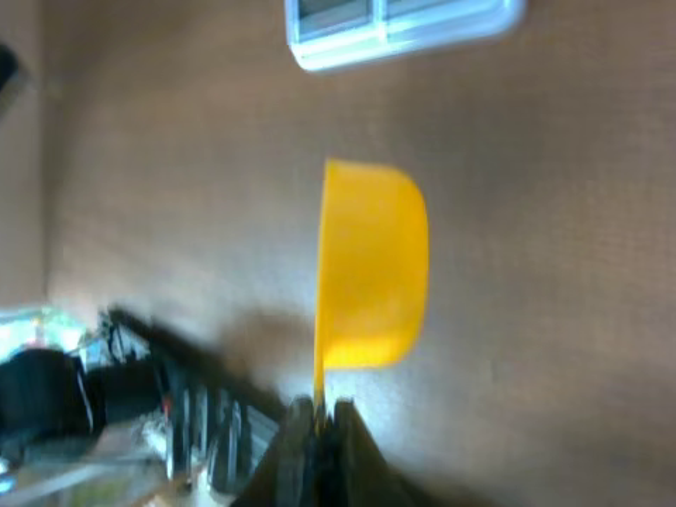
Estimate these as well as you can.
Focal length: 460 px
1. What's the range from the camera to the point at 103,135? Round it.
around 24 inches
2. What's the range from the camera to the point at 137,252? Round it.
around 22 inches
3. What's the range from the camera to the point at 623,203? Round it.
around 8 inches
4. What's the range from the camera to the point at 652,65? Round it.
around 7 inches
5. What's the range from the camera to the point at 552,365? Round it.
around 9 inches
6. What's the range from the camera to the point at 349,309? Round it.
around 4 inches
